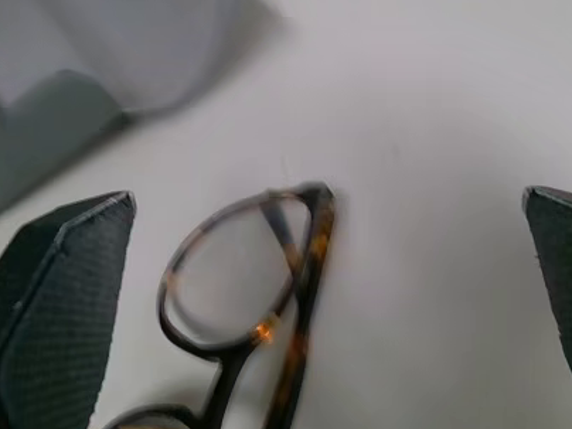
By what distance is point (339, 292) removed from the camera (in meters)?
0.18

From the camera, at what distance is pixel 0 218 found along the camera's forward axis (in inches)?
7.69

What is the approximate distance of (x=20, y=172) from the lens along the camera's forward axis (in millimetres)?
188

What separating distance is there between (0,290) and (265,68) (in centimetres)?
17.0

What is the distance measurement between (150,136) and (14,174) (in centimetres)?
4.9

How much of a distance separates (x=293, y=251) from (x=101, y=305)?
0.11 meters

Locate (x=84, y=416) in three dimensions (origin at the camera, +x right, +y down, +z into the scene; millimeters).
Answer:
(-28, 28, 77)

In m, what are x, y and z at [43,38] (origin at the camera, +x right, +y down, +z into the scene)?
(-0.104, -0.075, 0.231)

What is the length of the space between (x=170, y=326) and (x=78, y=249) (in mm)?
103

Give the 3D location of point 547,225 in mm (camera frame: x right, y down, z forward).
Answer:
(43, 2, 94)

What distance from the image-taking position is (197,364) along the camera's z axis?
170mm

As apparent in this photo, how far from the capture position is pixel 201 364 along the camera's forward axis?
0.17 meters

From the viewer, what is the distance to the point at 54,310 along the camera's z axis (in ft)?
0.22

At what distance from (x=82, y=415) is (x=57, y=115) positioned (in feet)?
0.47

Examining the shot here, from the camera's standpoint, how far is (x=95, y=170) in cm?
20.2

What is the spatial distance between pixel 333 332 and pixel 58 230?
11.5 centimetres

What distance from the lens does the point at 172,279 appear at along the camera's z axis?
18.2 centimetres

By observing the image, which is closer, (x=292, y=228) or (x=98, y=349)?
(x=98, y=349)

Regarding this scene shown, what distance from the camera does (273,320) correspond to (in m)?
0.17
